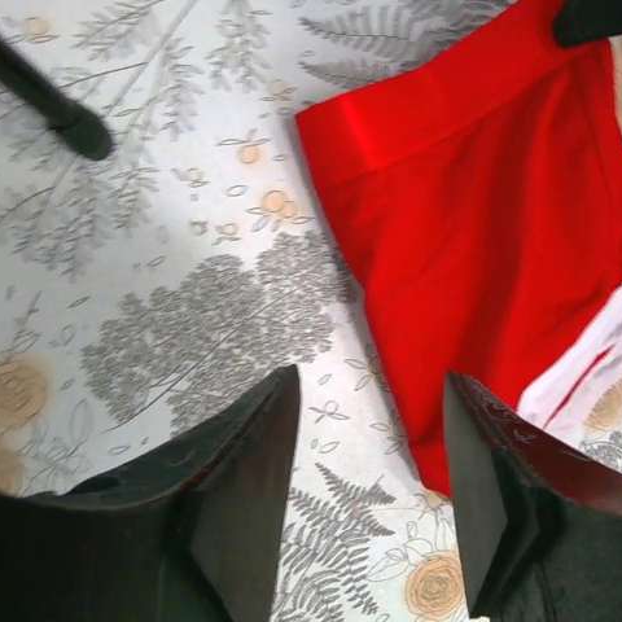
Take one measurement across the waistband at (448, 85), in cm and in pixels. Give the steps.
Real size ~ 12.4 cm
Opposite edges: (307, 158), (551, 33)
Size in pixels = sqrt((551 - 307)**2 + (158 - 33)**2) = 274 px
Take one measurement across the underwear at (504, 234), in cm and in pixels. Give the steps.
Real size ~ 22.5 cm
Opposite edges: (439, 54), (577, 434)
Size in pixels = sqrt((577 - 439)**2 + (434 - 54)**2) = 404 px
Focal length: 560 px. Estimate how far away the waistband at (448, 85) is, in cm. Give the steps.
Distance from the camera = focal length * real size / size in pixels = 560 * 12.4 / 274 = 25.3 cm
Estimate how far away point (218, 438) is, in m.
0.094
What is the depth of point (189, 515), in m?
0.065
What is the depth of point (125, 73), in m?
0.238
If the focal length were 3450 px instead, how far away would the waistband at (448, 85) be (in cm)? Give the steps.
Distance from the camera = focal length * real size / size in pixels = 3450 * 12.4 / 274 = 156.1 cm
